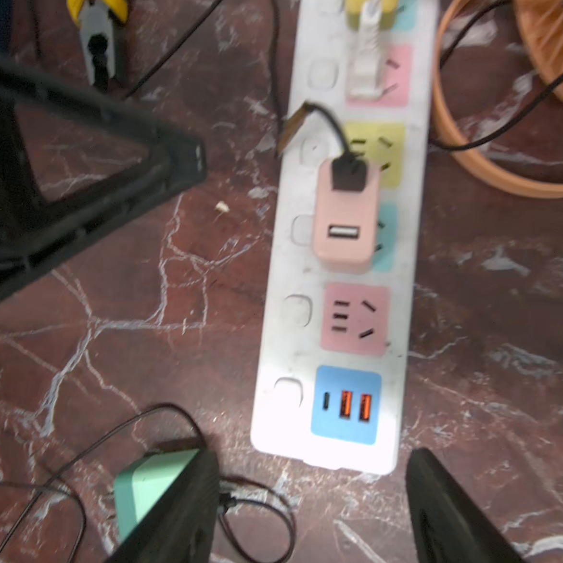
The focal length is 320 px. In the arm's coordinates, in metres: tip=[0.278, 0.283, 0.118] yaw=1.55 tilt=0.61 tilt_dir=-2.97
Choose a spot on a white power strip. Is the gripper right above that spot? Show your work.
White power strip: at (326, 375)
Where the gripper would land: (332, 405)
Offset right in the picture ≈ -0.003 m
Offset up in the picture ≈ 0.014 m
Picture right, in the arm's axes = (cos(yaw), sin(yaw)) = (cos(1.55), sin(1.55)) = (0.021, 1.000)
Picture up, in the arm's axes = (-sin(yaw), cos(yaw)) = (-1.000, 0.021)
Move = offset right · picture right + offset up · picture up = -0.003 · (0.021, 1.000) + 0.014 · (-1.000, 0.021) = (-0.014, -0.003) m
New position = tip + move = (0.278, 0.283) + (-0.014, -0.003) = (0.264, 0.280) m
Distance to move = √((-0.014)² + (-0.003)²) = 0.014 m
Lined up (within 0.02 m)? 0.014 < 0.02, so yes
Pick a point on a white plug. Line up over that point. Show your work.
White plug: at (365, 70)
Where the gripper would land: (332, 405)
Offset right in the picture ≈ 0.019 m
Offset up in the picture ≈ 0.164 m
Picture right, in the arm's axes = (cos(yaw), sin(yaw)) = (cos(1.55), sin(1.55)) = (0.021, 1.000)
Picture up, in the arm's axes = (-sin(yaw), cos(yaw)) = (-1.000, 0.021)
Move = offset right · picture right + offset up · picture up = 0.019 · (0.021, 1.000) + 0.164 · (-1.000, 0.021) = (-0.164, 0.022) m
New position = tip + move = (0.278, 0.283) + (-0.164, 0.022) = (0.114, 0.305) m
Distance to move = √((-0.164)² + 0.022²) = 0.165 m
Lined up before the move (within 0.02 m)? 0.165 ≥ 0.02, so no
